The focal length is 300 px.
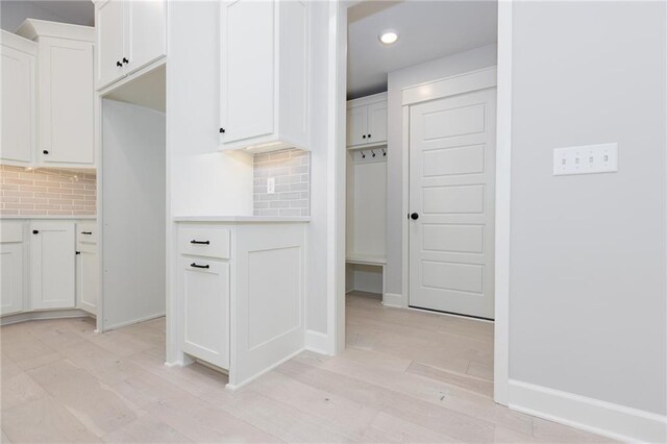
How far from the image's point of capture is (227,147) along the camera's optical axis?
2.04 meters

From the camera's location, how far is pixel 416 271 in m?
3.17

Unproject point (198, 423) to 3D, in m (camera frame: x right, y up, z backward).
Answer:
(-0.58, -0.86, -1.28)

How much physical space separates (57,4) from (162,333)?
11.1ft

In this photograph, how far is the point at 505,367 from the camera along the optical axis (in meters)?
1.42

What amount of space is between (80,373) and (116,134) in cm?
174

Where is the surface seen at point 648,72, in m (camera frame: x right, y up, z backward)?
(1.21, 0.57, -1.15)

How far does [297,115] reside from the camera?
1927 mm

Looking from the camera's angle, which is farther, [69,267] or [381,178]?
[381,178]

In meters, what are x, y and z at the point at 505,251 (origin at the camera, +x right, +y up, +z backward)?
(0.81, -0.14, -1.41)

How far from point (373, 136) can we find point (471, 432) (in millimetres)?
3036

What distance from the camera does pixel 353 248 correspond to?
403 centimetres

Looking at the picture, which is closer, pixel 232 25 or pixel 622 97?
pixel 622 97

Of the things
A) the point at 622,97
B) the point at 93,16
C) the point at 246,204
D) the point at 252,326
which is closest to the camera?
the point at 622,97

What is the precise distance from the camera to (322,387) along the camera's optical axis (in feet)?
5.18

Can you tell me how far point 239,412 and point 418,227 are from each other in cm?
238

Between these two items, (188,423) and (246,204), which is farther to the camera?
(246,204)

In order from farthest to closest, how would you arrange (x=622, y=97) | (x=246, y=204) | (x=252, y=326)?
(x=246, y=204)
(x=252, y=326)
(x=622, y=97)

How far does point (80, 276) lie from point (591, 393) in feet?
11.9

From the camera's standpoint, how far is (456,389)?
1.57 m

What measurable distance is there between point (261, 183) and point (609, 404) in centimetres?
227

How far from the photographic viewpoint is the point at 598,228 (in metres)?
1.24

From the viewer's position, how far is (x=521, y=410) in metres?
1.37
